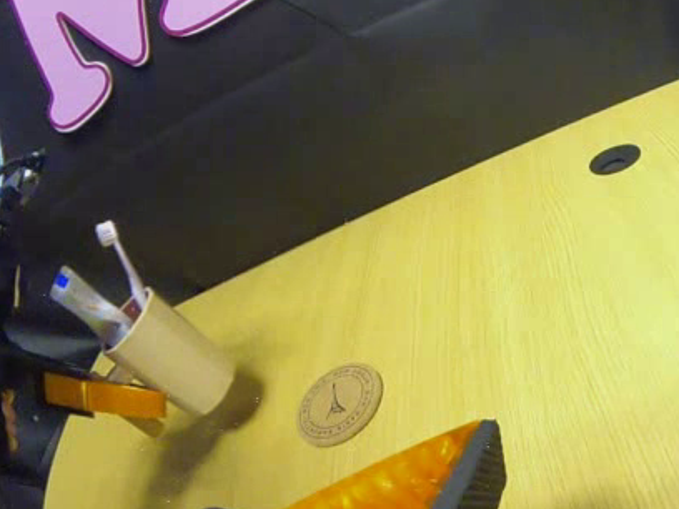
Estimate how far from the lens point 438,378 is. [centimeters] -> About 37.2 cm.
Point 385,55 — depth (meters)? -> About 0.539 m.
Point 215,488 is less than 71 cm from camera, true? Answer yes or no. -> Yes.
